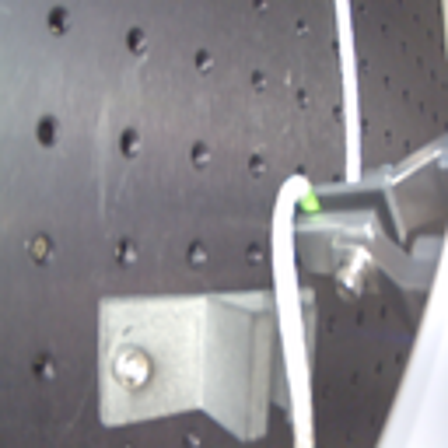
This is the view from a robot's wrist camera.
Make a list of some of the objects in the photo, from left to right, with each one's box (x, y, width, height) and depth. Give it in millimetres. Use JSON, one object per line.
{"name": "silver metal bracket", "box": [98, 290, 192, 151], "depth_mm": 110}
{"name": "silver screw", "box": [112, 346, 42, 46], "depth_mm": 97}

